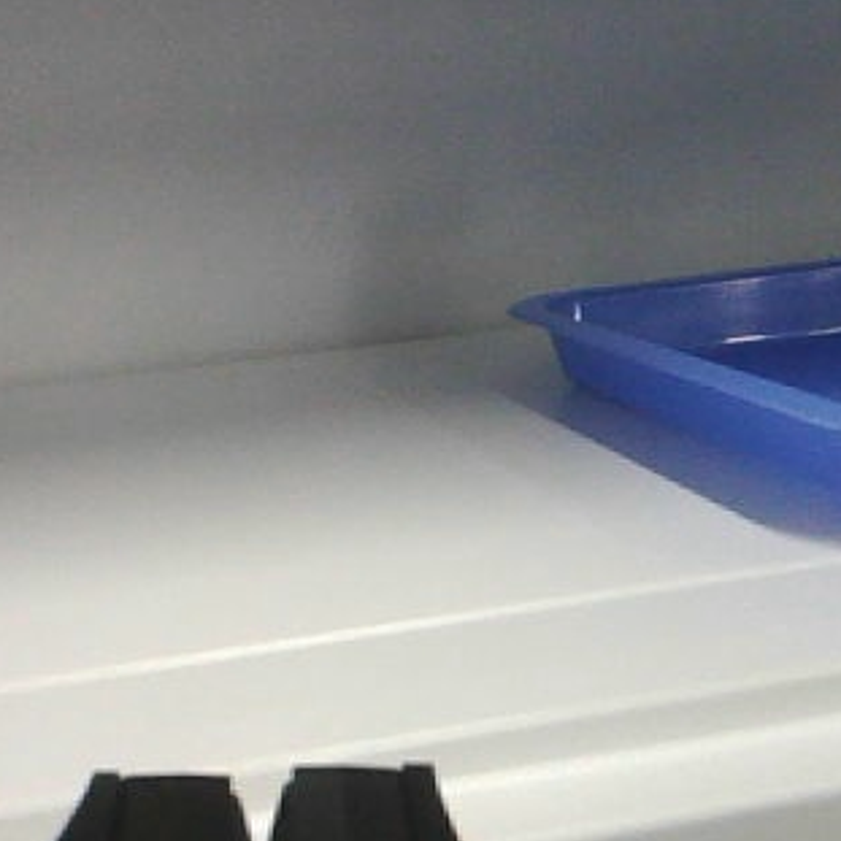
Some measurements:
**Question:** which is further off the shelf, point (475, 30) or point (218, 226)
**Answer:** point (475, 30)

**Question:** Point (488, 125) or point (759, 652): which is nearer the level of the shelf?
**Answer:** point (759, 652)

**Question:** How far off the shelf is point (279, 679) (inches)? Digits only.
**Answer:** 0.0

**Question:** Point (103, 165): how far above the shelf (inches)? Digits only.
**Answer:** 3.7

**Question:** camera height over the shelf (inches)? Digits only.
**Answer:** 4.9

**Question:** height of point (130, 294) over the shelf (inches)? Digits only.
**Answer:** 1.4

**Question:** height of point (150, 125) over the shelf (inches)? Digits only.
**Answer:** 4.4

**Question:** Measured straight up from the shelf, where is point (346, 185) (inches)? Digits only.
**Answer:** 3.0

